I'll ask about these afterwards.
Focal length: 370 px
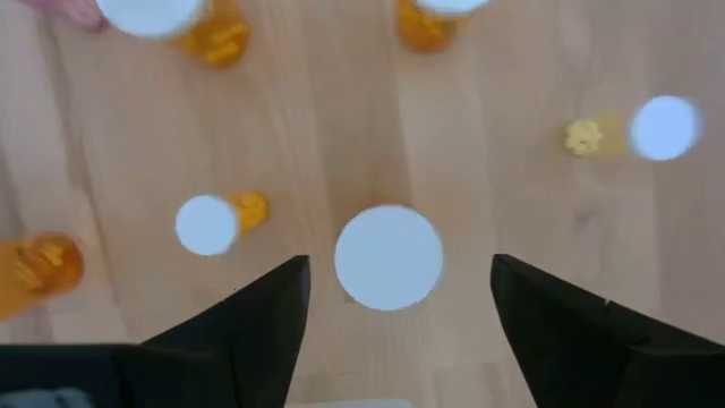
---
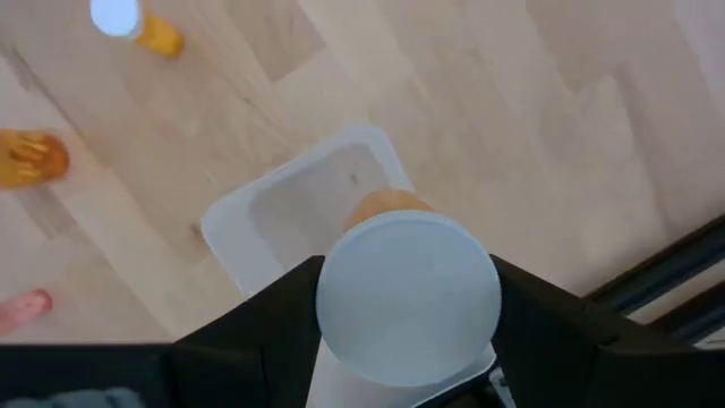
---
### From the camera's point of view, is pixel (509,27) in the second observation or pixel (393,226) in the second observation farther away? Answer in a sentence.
Between pixel (393,226) in the second observation and pixel (509,27) in the second observation, the object deeper in the scene is pixel (509,27) in the second observation.

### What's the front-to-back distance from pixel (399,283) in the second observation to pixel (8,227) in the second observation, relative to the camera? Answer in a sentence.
Seen from the camera, pixel (8,227) in the second observation lies further off than pixel (399,283) in the second observation by about 0.193 m.

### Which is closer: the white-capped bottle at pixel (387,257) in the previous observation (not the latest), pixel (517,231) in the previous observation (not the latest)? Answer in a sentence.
Between the white-capped bottle at pixel (387,257) in the previous observation (not the latest) and pixel (517,231) in the previous observation (not the latest), the one closer to the camera is the white-capped bottle at pixel (387,257) in the previous observation (not the latest).

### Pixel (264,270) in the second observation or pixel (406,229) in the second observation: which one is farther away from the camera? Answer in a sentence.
Of the two, pixel (264,270) in the second observation and pixel (406,229) in the second observation, the farther is pixel (264,270) in the second observation.

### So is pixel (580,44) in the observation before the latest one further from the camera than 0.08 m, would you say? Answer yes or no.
Yes.

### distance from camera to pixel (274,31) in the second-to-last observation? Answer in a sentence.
The camera depth at pixel (274,31) in the second-to-last observation is 0.204 m.

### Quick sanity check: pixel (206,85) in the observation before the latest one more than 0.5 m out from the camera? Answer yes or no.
No.

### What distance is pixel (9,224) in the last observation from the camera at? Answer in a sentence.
The estimated depth of pixel (9,224) in the last observation from the camera is 0.277 m.

